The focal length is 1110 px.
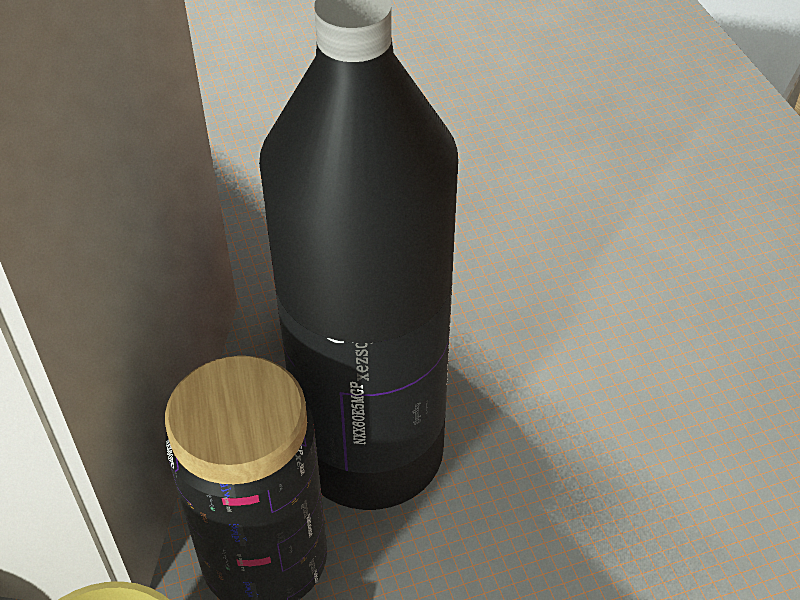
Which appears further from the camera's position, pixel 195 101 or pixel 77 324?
pixel 195 101

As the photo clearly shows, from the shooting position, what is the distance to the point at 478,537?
0.626m

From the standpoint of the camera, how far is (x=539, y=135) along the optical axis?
2.784 feet

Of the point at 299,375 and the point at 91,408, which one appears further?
the point at 299,375

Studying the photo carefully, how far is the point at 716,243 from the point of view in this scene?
0.774 m

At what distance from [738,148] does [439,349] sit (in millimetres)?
392

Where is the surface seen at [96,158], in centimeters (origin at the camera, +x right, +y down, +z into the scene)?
(-12.8, -5.9, 46.5)

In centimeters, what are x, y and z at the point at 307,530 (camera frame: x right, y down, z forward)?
(-4.6, 11.6, 55.5)

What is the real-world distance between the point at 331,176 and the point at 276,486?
0.147 meters

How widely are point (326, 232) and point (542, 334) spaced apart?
0.289 meters

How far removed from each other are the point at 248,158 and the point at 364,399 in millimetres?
333

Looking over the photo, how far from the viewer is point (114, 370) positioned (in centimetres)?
51.4

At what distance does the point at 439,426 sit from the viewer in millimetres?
617

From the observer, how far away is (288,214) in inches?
18.54

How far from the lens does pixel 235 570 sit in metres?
0.556

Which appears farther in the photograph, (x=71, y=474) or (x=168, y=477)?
(x=168, y=477)

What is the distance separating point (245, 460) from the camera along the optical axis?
49.0 centimetres
